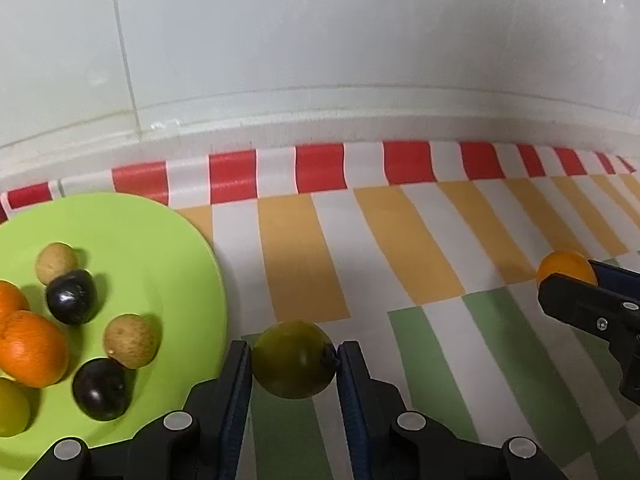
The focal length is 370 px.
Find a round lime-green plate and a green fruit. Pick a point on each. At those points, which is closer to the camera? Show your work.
Round lime-green plate: at (151, 264), depth ~ 20.0 cm
Green fruit: at (292, 358), depth ~ 10.6 cm
Depths: 10.6 < 20.0
Closer: green fruit
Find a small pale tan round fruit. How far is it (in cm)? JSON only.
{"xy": [131, 338], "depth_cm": 14.9}
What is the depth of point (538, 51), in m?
0.25
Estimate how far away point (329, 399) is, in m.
0.16
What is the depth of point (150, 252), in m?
0.20
